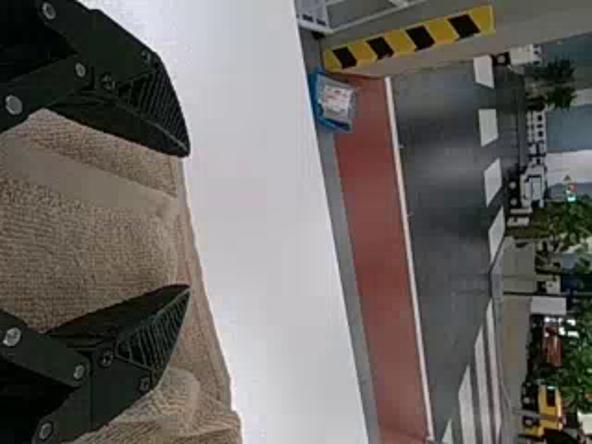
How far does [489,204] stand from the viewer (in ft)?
19.997

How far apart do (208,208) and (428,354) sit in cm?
345.7

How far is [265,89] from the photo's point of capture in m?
0.320

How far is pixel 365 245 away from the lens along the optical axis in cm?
236.0

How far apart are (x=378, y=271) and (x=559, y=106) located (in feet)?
40.067

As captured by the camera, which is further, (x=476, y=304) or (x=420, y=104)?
(x=476, y=304)

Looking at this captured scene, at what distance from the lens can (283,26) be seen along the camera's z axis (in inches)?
13.49

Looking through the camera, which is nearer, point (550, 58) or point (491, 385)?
point (491, 385)

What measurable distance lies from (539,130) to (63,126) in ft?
46.639

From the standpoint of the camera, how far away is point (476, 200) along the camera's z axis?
5.258 meters

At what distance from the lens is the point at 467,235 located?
4.674 metres

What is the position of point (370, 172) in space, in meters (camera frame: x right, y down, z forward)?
(0.471, -0.306, 2.469)

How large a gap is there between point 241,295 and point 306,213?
10.2 cm

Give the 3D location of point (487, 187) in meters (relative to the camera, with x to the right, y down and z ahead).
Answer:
(3.020, -0.541, 6.052)

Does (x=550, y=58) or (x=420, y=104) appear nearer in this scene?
(x=420, y=104)

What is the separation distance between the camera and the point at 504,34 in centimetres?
169.1

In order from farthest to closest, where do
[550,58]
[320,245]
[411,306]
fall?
[550,58], [411,306], [320,245]

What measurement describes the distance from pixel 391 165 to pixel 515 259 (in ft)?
19.928

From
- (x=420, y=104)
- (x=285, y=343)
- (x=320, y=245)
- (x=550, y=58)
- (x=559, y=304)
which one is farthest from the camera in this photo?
(x=550, y=58)

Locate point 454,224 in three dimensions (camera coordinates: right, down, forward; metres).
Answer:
(1.711, 0.030, 4.189)

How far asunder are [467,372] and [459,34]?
398.5 cm

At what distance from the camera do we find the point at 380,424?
2465 mm

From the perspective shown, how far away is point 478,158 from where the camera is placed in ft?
17.918
